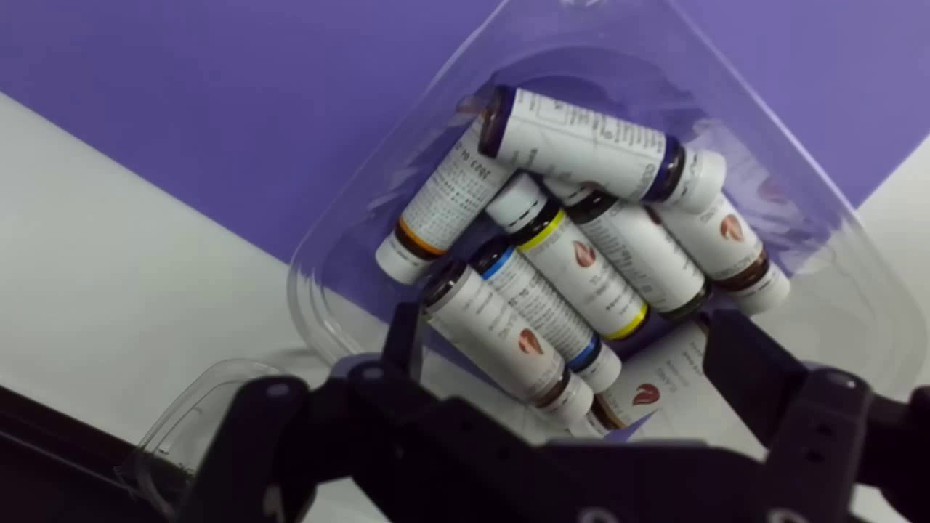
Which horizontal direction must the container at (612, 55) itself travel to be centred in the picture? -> left
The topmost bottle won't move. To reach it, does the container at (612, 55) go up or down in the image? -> down
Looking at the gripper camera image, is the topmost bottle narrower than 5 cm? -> yes
